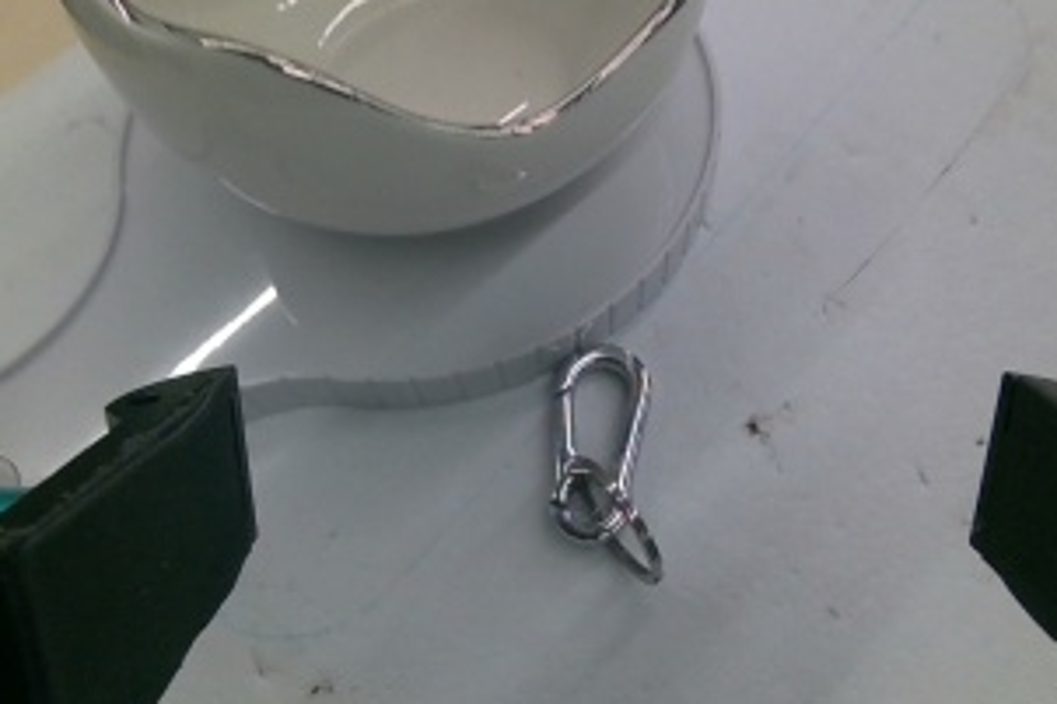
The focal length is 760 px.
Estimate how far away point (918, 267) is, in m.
0.198
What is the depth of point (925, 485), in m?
0.174
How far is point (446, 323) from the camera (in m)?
0.183
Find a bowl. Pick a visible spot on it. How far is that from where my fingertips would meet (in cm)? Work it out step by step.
Where the fingertips would meet: at (604, 400), depth ≈ 11.2 cm
Bowl: at (397, 78), depth ≈ 21.1 cm
Ahead = object depth - fingertip depth = 21.1 - 11.2 = 9.9 cm
Right of the fingertips ≈ -4.8 cm
Down from the fingertips ≈ -8.4 cm
Total distance = √(ahead² + right² + down²) = √(9.9² + (-4.8)² + (-8.4)²) = 13.8 cm
